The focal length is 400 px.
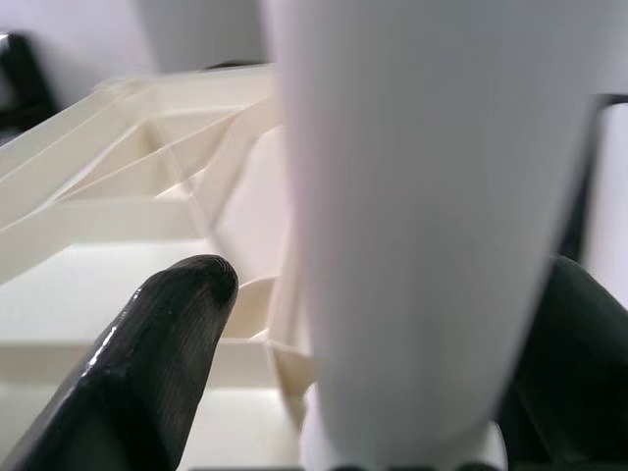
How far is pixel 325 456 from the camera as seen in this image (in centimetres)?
7.6

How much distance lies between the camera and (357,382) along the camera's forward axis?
0.063 meters

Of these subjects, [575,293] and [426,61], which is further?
[575,293]

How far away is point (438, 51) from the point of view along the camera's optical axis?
4.0 centimetres

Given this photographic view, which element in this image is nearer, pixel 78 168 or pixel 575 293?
pixel 575 293

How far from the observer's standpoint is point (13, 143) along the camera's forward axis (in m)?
0.341

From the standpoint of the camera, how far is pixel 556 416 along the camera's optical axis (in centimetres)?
6.5

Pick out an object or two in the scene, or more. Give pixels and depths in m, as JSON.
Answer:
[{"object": "leg", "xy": [411, 215], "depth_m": 0.048}]

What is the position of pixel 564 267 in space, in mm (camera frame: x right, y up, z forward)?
(47, -7, 74)

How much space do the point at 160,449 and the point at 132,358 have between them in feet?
0.052

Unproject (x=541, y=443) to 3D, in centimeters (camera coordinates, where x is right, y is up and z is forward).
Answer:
(4.0, -3.8, 7.0)

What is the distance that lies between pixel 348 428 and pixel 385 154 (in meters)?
0.049

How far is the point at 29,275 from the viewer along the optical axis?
0.237m

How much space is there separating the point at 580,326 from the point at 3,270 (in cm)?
28.6

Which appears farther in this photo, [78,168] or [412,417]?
[78,168]

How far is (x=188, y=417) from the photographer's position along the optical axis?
7.0 centimetres

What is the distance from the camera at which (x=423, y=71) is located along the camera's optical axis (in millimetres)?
40
